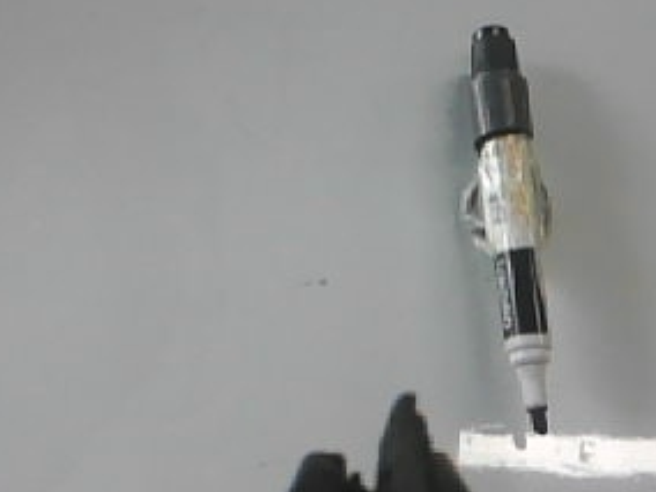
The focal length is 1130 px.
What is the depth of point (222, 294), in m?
0.384
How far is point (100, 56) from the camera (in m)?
0.404
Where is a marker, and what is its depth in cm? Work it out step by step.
Position in the image: (509, 185)
Edges: (499, 25), (528, 412)
Size in pixels = √((528 - 499)² + (412 - 25)²) = 388 px
Physical size ≈ 13.0 cm
Distance from the camera = focal length × physical size / size in pixels = 1130 × 13.0 / 388 = 37.9 cm
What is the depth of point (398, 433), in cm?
13.1
